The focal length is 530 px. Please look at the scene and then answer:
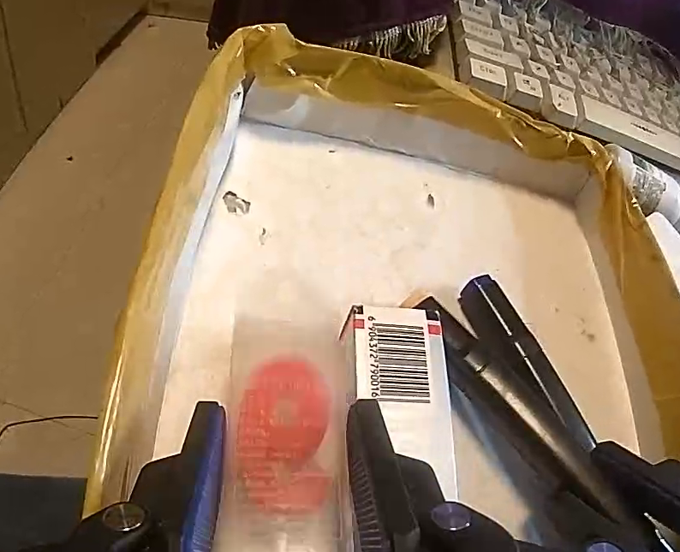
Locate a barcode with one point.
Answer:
(401, 364)

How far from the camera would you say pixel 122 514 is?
0.074 metres

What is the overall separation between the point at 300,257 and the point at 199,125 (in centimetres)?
5.8

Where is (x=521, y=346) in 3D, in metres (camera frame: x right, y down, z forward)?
(0.062, 0.023, 0.171)

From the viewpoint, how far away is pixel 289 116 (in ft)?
0.682

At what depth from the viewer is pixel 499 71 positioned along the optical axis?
0.869ft

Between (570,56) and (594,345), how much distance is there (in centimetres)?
20.1

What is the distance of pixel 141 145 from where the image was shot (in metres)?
1.175

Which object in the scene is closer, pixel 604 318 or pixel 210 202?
pixel 210 202

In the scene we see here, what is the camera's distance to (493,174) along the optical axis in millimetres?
237

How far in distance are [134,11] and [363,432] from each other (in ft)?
5.337

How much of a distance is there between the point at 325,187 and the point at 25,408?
84.0 centimetres

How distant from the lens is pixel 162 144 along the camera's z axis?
1192 mm

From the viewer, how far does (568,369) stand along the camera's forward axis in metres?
0.192

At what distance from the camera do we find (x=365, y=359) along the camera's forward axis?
141 millimetres

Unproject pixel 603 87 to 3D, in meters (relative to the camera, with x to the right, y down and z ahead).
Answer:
(0.176, -0.122, 0.299)

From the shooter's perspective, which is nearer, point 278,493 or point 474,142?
point 278,493

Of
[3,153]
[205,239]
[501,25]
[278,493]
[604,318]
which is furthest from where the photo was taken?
[3,153]

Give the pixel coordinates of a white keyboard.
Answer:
[577,80]
